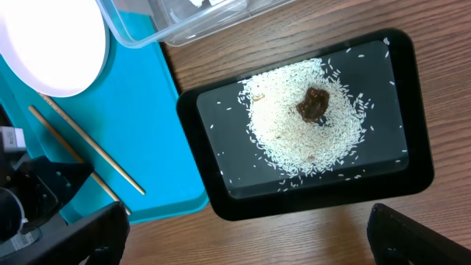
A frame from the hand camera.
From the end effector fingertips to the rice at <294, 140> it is 25 cm.
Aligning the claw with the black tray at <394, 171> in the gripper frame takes 19 cm to the right and 12 cm down.
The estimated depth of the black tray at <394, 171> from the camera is 32 cm.
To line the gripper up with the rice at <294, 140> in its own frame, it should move 6 cm to the right and 9 cm down.
